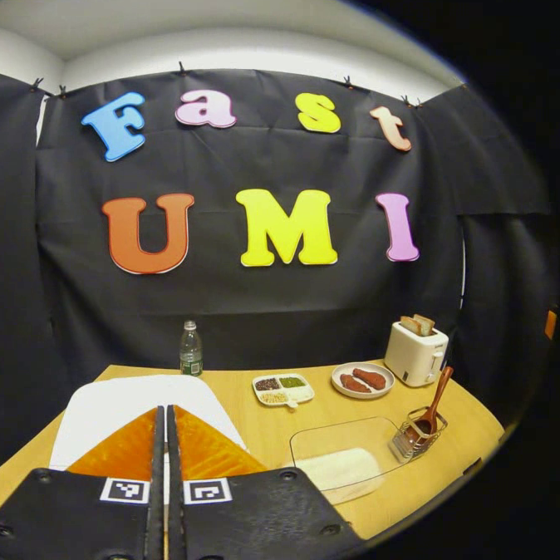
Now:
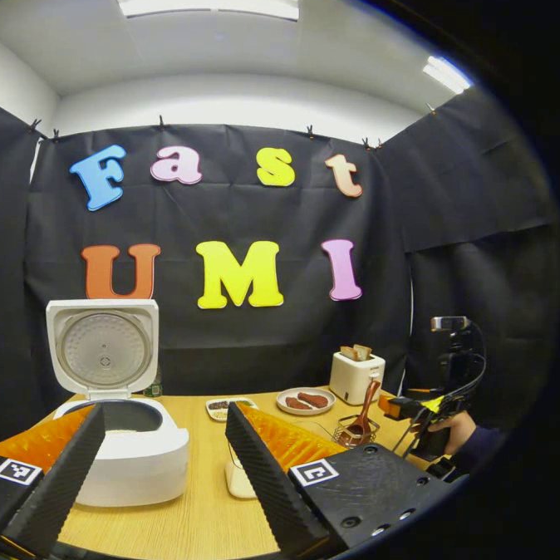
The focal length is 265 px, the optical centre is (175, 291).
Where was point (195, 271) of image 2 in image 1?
[236, 222]
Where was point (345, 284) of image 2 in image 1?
[402, 243]
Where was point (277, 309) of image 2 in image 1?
[330, 268]
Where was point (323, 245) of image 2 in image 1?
[378, 198]
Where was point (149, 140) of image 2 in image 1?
[170, 86]
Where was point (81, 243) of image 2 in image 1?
[100, 198]
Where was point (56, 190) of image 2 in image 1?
[68, 145]
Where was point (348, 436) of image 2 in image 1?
[414, 433]
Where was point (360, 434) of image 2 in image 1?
[426, 431]
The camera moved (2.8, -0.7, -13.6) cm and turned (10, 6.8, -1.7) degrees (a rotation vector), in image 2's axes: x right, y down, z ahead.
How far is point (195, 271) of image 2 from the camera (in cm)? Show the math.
In image 1: (236, 222)
Lens distortion: too large to triangulate
Estimated depth: about 97.5 cm
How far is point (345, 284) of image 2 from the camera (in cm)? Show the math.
In image 1: (402, 243)
Lens distortion: too large to triangulate
Estimated depth: about 91.1 cm
